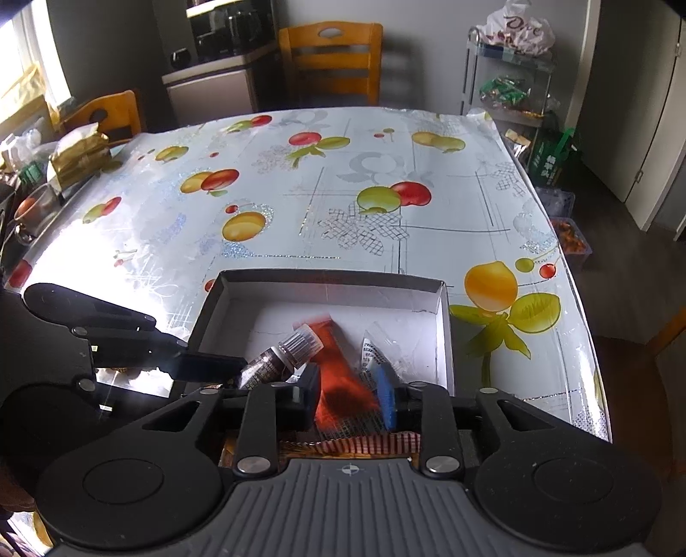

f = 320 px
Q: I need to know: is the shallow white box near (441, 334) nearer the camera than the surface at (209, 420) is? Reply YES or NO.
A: NO
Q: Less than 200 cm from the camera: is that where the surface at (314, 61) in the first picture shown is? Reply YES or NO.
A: YES
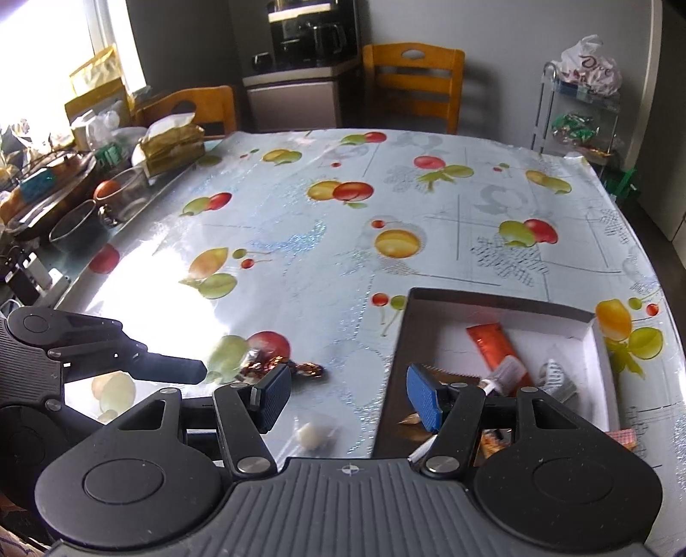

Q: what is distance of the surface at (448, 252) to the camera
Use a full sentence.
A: The surface at (448, 252) lies at roughly 36.6 cm from the camera.
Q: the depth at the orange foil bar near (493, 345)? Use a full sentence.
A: From where the picture was taken, the orange foil bar near (493, 345) is about 24.9 cm away.
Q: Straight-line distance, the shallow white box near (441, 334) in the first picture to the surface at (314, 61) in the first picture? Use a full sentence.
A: Between the shallow white box near (441, 334) in the first picture and the surface at (314, 61) in the first picture, the distance is 133.4 cm.
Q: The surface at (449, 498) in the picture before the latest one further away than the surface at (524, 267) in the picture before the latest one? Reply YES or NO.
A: NO
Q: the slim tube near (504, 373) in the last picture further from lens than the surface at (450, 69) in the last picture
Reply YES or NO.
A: NO
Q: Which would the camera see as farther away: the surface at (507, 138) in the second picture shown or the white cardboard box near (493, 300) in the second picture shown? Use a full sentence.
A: Of the pair the surface at (507, 138) in the second picture shown and the white cardboard box near (493, 300) in the second picture shown, the one farther out is the surface at (507, 138) in the second picture shown.
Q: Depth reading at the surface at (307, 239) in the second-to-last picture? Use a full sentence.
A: The camera depth at the surface at (307, 239) in the second-to-last picture is 33.9 cm.
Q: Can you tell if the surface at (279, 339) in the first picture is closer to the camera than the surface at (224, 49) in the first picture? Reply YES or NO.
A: YES
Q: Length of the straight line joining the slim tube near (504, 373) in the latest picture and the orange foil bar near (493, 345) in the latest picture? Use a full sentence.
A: Going straight from the slim tube near (504, 373) in the latest picture to the orange foil bar near (493, 345) in the latest picture covers 5.1 cm.
